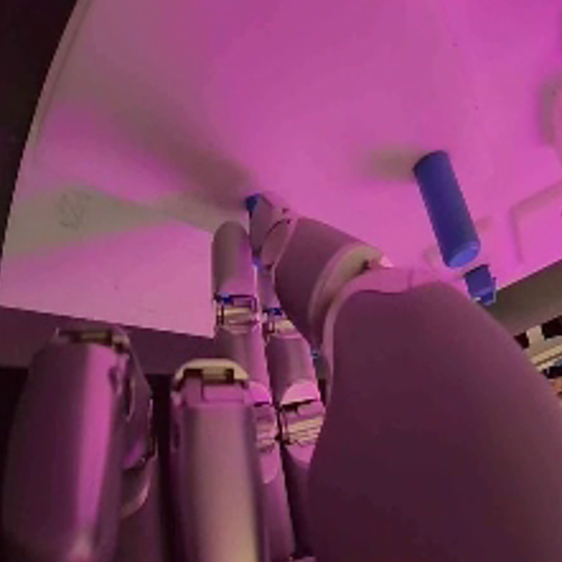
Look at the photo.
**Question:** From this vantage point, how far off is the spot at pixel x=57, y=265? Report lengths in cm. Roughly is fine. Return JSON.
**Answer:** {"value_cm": 17}

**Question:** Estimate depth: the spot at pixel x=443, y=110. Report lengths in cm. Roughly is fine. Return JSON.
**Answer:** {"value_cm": 13}

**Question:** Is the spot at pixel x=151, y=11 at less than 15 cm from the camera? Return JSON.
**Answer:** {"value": true}

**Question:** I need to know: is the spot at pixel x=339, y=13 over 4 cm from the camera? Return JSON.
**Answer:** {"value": true}

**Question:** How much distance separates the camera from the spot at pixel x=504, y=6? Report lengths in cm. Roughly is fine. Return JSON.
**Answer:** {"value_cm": 9}

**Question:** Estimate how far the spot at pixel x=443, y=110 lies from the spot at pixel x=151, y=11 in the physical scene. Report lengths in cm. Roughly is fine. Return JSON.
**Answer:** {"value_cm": 11}

